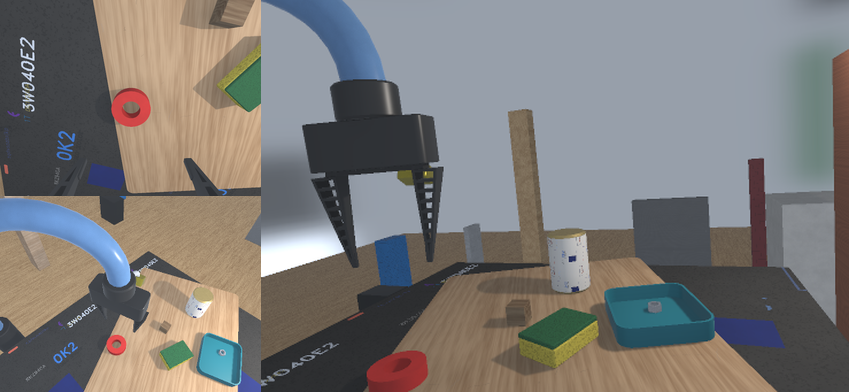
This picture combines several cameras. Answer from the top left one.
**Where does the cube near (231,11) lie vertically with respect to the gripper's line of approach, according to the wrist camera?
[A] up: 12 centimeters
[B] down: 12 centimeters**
[A] up: 12 centimeters

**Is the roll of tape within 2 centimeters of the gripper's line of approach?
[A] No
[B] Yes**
[A] No

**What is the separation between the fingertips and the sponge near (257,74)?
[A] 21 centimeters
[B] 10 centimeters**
[A] 21 centimeters

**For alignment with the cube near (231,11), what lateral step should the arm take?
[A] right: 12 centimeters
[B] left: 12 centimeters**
[A] right: 12 centimeters

